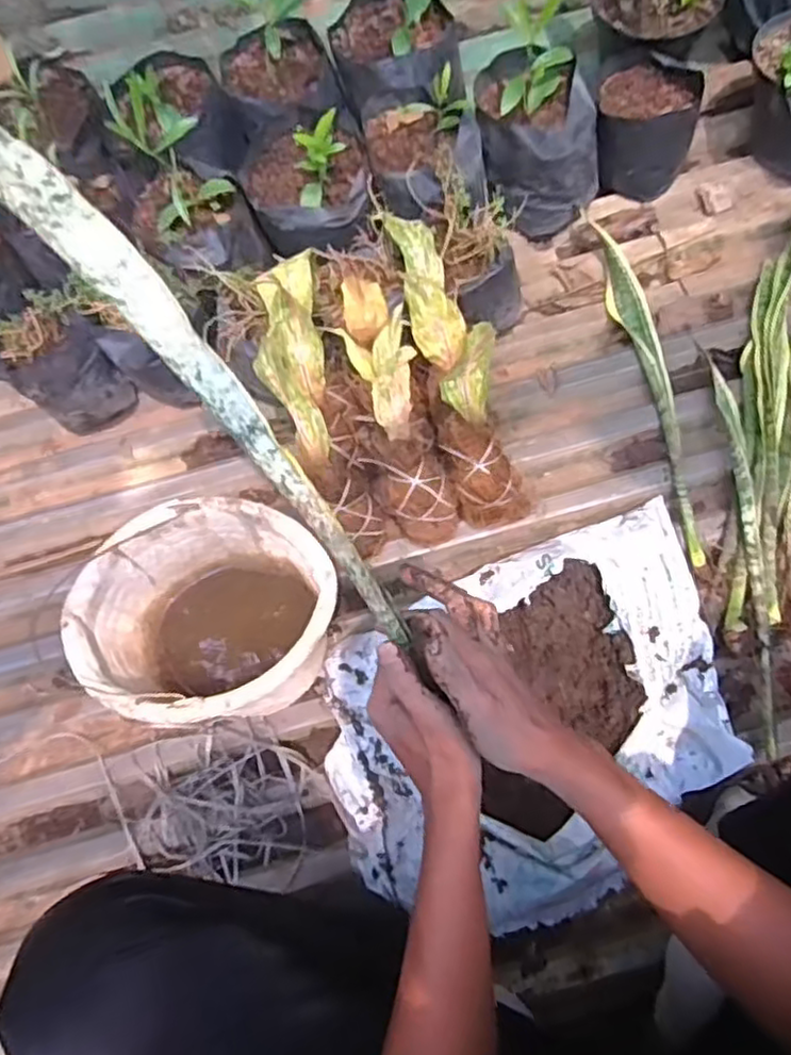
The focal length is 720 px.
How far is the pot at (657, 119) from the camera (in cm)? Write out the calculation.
Edge pixels: (642, 51), (642, 204)
Real size ≈ 20.4 cm
Apparent size = 204 − 51 = 153 px
Distance = focal length × real size ÷ apparent size = 720 × 20.4 ÷ 153 = 96.0 cm
